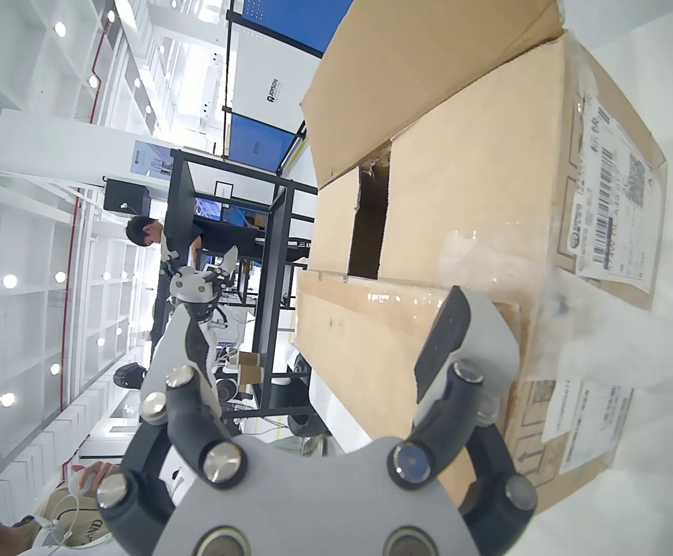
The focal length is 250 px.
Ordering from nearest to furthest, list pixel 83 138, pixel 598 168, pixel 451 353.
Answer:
1. pixel 451 353
2. pixel 598 168
3. pixel 83 138

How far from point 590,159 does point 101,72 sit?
605.1 cm

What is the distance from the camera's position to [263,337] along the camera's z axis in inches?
35.08

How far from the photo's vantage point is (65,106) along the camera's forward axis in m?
3.150

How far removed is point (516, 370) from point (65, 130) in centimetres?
436.3

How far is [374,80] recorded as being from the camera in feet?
0.665

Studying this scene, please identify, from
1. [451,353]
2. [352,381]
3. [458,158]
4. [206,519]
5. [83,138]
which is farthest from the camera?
[83,138]

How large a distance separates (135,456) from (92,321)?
20.017 feet

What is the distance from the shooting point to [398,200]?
7.63 inches

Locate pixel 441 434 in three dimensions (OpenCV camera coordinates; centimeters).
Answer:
(2.8, 3.9, 6.4)

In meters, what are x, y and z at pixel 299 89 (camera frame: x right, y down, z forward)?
(-0.321, -1.938, 2.498)

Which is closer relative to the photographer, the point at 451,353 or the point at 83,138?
the point at 451,353

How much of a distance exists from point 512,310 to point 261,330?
37.22 inches

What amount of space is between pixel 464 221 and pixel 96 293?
20.012ft

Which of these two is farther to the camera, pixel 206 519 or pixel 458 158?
pixel 458 158

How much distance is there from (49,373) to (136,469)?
5.670 metres

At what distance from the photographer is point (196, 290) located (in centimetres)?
43.9

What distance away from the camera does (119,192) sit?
9.419 feet

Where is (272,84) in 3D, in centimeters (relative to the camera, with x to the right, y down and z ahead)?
(-58.8, -197.0, 245.9)

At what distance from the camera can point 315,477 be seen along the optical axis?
5.5 cm

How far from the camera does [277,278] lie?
0.822 m

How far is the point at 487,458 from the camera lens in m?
0.073

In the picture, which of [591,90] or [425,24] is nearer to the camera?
[591,90]
